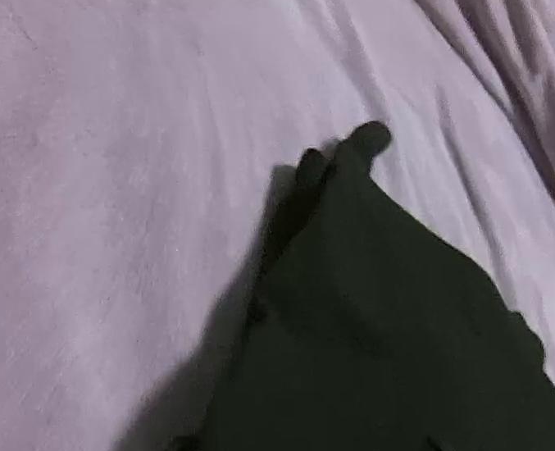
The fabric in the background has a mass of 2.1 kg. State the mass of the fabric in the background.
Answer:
The fabric in the background has a mass of 2.1 kg.
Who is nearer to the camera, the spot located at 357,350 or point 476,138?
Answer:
Of the spot located at 357,350 and point 476,138, the camera is closer to the spot located at 357,350.
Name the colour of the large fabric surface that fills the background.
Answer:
The background fabric is a pale, greyish purple.
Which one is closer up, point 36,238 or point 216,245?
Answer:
Of point 36,238 and point 216,245, the shallower in depth is point 36,238.
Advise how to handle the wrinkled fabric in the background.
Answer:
Pinch a raised fold gently and lift slowly so the fabric doesn't snag or drag other things along.
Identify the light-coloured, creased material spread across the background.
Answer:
A soft fabric cover
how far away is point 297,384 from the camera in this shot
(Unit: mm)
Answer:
Looking through the camera, point 297,384 is about 158 millimeters away.
